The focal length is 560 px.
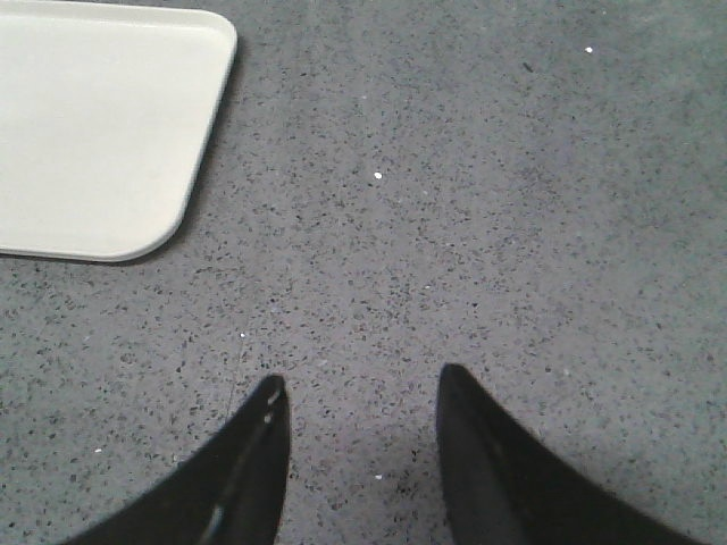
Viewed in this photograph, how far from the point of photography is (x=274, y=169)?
13.81 inches

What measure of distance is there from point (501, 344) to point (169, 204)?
0.203m

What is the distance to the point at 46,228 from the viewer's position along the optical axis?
31.9 cm

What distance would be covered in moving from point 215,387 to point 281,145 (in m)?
0.164

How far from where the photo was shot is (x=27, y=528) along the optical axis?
236 millimetres

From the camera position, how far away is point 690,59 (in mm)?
417

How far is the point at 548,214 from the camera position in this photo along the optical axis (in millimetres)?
333

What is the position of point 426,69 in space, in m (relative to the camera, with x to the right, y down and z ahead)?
(0.048, -0.138, 0.407)

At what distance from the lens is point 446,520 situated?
240 mm

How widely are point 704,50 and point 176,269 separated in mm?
412

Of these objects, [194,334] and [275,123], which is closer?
[194,334]

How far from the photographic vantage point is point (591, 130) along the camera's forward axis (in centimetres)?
37.4

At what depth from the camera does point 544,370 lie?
278 millimetres

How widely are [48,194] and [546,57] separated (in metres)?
0.351

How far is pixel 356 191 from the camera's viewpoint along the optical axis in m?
0.342

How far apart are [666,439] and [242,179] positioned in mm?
265

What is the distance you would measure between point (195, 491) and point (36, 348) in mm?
252

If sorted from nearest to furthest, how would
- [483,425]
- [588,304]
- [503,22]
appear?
[483,425] < [588,304] < [503,22]

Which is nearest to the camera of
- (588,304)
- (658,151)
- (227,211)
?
(588,304)

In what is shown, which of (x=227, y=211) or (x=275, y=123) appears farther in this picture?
(x=275, y=123)

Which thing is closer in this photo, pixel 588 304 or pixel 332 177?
pixel 588 304

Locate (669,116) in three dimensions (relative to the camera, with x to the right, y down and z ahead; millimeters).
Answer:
(210, -97, 383)

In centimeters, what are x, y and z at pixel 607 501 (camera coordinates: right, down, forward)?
(3.0, 2.9, 6.8)
